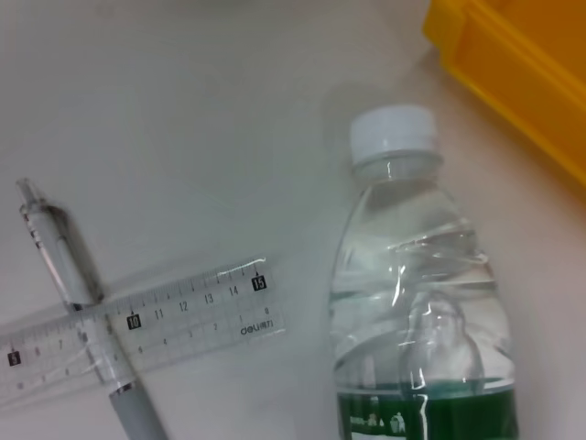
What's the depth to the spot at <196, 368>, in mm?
213 millimeters
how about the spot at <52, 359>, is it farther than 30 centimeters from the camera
no
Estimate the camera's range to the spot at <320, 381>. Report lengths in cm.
21.2 centimeters
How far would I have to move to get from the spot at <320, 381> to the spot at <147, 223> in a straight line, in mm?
94 millimeters
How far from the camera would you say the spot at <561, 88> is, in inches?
6.9 inches
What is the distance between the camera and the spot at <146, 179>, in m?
0.231 meters
